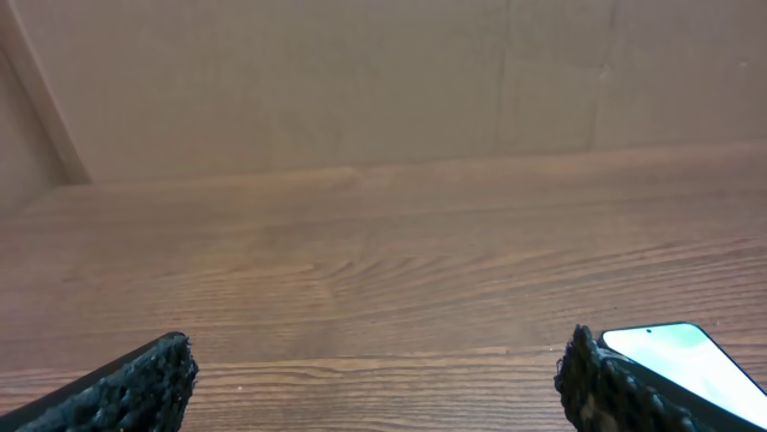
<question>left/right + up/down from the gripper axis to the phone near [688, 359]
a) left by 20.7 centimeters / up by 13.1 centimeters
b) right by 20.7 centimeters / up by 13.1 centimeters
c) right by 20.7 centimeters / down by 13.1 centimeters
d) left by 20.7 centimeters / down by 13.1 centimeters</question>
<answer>c) right by 20.7 centimeters / down by 13.1 centimeters</answer>
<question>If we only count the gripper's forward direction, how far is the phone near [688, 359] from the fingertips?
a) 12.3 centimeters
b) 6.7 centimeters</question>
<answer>a) 12.3 centimeters</answer>
